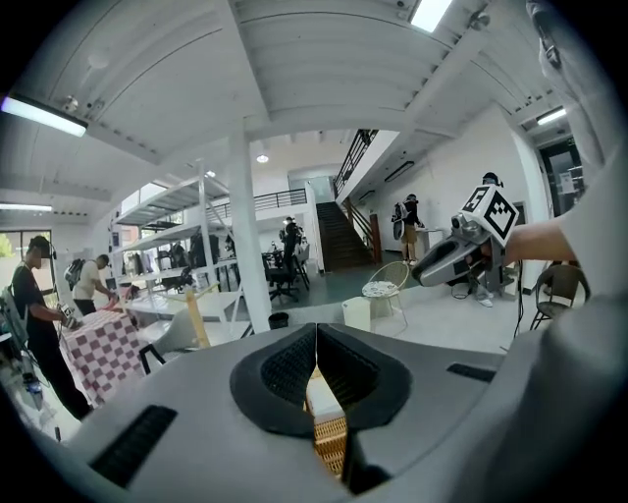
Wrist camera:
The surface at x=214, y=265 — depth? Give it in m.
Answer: 1.24 m
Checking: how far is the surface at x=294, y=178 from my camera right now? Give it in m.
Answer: 7.22 m
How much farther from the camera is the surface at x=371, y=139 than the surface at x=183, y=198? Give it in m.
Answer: 1.72 m
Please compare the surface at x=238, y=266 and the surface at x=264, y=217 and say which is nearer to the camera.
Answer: The surface at x=238, y=266
